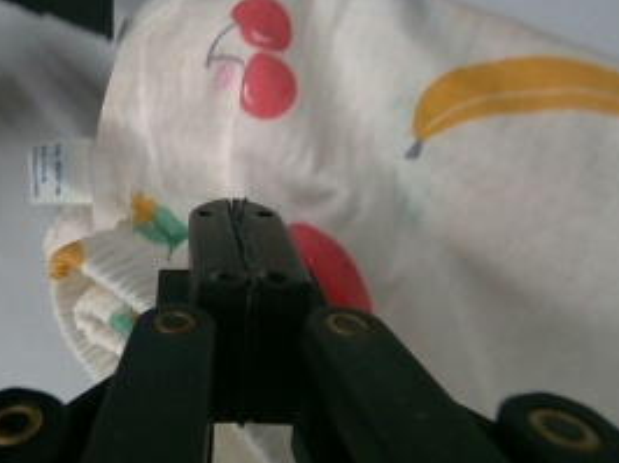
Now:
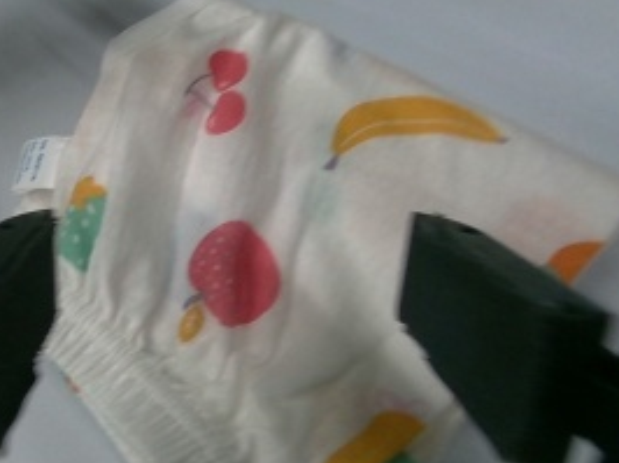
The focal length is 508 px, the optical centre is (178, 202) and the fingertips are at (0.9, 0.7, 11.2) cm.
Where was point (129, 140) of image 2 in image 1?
[159, 141]
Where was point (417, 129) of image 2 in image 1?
[536, 103]
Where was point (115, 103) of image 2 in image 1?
[136, 94]
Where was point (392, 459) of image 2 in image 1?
out of view
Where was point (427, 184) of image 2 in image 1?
[553, 182]
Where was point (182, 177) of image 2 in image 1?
[229, 178]
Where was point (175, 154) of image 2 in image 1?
[215, 148]
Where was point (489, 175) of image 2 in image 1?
out of view
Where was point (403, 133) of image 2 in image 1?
[515, 111]
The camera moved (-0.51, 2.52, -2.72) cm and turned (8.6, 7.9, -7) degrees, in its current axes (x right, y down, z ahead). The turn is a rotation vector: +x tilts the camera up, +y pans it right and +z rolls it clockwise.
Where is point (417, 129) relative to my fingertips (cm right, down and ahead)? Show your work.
Match in image 1: (536, 103)
Lens distortion: small
With the camera's turn undone = (536, 103) rotated by (-8.6, -7.9, 7) degrees = (441, 221)
Shift in y = 221 - 129 = 92 px
Pixels from centre = 221 - 202 = 19 px
Depth = (focal length * move down - pixels from centre * move ahead) / shift = (508 * 2.52 - 19 * (-2.72)) / 92 = (1280.16 - (-51.68)) / 92 = 1331.84 / 92 = 14.5 cm
Right of the camera = (x - centre x) * depth / focal length = (417 - 178) * 14.5 / 508 = 6.8 cm
Down from the camera = (y - centre y) * depth / focal length = (129 - 202) * 14.5 / 508 = -2.1 cm
Offset = (right, down, depth) - fingertips = (6.8, -2.1, 14.5) - (0.9, 0.7, 11.2) = (5.9, -2.8, 3.3) cm
Between the fingers? no
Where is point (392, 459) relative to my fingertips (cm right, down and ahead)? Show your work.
Match in image 1: out of view, so can't triangulate
Depth ≈ 11.9 cm
Right of the camera = (x - centre x) * depth / focal length = (392 - 178) * 11.9 / 508 = 5.0 cm
Down from the camera = (y - centre y) * depth / focal length = (459 - 202) * 11.9 / 508 = 6.0 cm
Offset = (right, down, depth) - fingertips = (5.0, 6.0, 11.9) - (0.9, 0.7, 11.2) = (4.1, 5.3, 0.7) cm
Between the fingers? no
